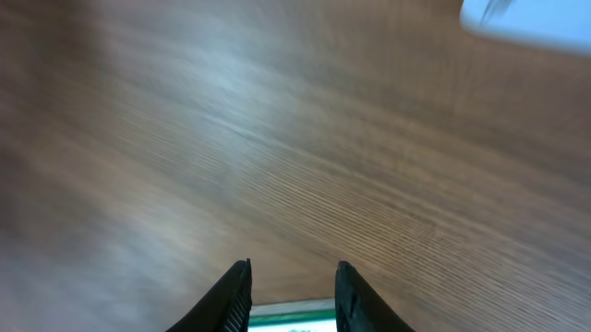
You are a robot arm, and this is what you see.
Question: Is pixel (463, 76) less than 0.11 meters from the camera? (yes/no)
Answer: No.

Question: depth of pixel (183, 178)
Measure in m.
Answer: 0.222

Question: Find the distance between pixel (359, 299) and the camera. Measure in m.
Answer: 0.067

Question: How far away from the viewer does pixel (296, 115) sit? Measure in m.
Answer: 0.200

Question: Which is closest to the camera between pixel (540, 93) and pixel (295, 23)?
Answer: pixel (540, 93)

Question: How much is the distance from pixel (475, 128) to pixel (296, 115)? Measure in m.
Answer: 0.107

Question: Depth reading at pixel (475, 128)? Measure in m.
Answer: 0.173

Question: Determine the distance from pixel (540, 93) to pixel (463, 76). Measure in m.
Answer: 0.041

